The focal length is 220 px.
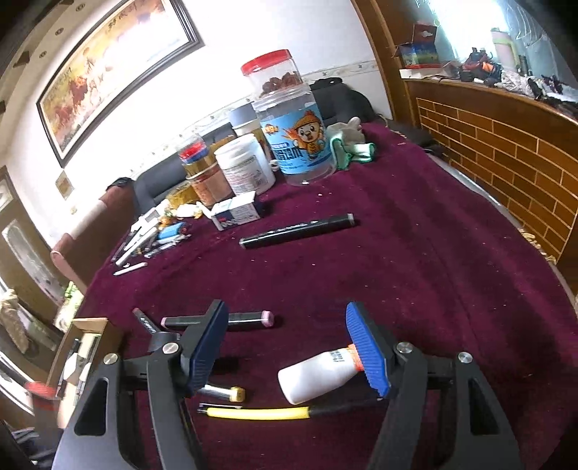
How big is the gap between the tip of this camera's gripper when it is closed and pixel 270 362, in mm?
72

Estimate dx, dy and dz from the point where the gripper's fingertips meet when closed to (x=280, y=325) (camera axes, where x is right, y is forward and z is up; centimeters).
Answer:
(-0.8, 6.0, -3.6)

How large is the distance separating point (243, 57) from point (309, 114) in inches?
56.97

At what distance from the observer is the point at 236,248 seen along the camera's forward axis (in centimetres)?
30.5

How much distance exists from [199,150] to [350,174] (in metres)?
0.295

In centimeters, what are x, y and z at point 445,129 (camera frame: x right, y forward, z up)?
(72.7, 72.9, 52.8)

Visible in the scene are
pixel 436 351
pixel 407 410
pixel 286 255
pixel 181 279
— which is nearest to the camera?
pixel 407 410

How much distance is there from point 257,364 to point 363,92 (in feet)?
5.955

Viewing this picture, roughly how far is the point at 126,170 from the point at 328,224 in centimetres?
206.2

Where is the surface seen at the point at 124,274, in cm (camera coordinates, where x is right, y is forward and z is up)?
(-37.1, 40.2, -6.9)

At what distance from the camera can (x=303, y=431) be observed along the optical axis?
0.364ft

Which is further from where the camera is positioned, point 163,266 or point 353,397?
point 163,266

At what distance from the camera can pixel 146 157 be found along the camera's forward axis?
1.492 m

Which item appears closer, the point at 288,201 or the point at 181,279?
the point at 181,279

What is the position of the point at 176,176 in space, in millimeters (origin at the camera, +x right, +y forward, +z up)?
(-793, 1392, 476)

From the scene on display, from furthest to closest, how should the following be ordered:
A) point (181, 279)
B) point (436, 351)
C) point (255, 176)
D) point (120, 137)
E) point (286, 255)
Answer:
1. point (120, 137)
2. point (255, 176)
3. point (181, 279)
4. point (286, 255)
5. point (436, 351)

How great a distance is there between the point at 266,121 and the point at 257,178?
0.111 meters

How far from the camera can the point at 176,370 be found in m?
0.063

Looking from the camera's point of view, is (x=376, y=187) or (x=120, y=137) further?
(x=120, y=137)

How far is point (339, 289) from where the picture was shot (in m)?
0.194

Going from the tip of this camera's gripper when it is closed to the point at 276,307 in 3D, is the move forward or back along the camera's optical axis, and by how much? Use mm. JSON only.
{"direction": "forward", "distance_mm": 76}

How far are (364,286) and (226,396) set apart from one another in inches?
5.85

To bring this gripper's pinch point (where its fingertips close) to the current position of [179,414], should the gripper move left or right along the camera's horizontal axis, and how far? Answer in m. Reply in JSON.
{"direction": "left", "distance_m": 0.031}

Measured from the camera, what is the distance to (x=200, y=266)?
0.307 m

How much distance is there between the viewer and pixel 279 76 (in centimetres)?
26.6

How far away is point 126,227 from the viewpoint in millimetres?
1429

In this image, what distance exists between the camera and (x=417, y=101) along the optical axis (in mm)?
866
